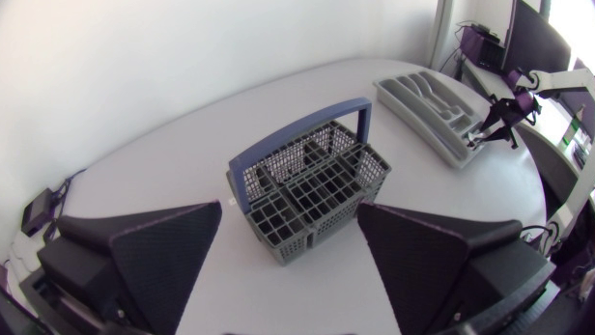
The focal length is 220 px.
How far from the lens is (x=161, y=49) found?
1.507ft

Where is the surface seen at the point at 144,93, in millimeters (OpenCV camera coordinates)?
(-459, -217, 512)

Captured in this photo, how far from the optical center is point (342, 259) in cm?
35.4

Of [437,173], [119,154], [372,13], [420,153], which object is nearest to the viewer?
[437,173]

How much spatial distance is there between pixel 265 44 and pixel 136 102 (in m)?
0.451

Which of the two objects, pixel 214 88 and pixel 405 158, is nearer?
pixel 405 158

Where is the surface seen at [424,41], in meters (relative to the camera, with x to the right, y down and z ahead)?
(0.787, -0.746, 1.009)

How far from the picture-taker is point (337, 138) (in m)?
0.377

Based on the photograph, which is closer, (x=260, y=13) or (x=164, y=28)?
(x=164, y=28)

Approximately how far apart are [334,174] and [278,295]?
0.724 ft

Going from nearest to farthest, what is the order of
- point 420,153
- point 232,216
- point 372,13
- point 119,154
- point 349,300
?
point 349,300, point 232,216, point 420,153, point 119,154, point 372,13

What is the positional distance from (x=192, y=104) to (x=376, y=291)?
0.706m

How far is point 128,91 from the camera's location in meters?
0.476

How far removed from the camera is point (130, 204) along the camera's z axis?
0.425 m

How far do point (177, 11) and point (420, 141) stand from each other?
74.6 centimetres

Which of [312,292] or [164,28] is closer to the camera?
[312,292]

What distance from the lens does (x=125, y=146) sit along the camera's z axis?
1.819 feet

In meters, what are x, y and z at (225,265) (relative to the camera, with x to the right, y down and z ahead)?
(-0.127, 0.179, 0.350)

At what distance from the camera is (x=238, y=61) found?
24.34 inches

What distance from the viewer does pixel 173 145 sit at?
0.543 metres

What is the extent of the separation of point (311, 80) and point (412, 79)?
364 millimetres

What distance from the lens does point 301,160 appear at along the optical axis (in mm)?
351

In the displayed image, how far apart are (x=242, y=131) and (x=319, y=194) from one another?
0.339m
